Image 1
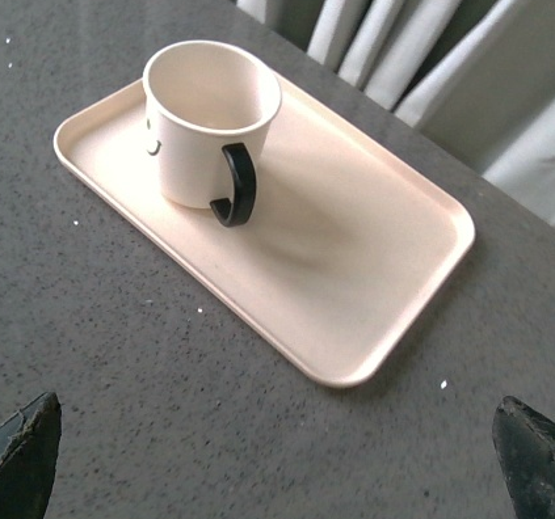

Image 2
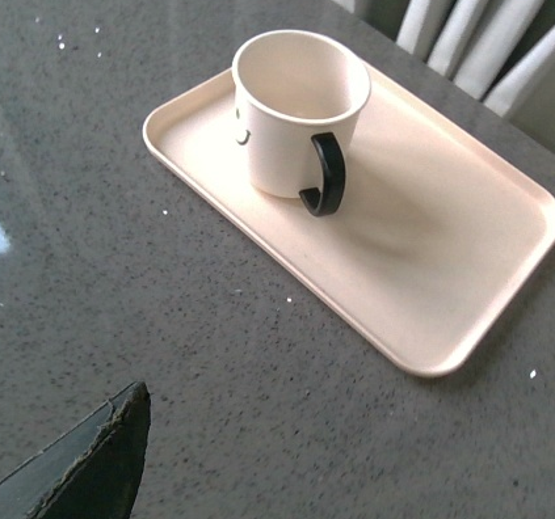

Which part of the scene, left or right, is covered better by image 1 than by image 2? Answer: right
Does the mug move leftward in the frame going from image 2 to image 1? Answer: yes
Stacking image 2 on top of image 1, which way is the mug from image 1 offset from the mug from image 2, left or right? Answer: left
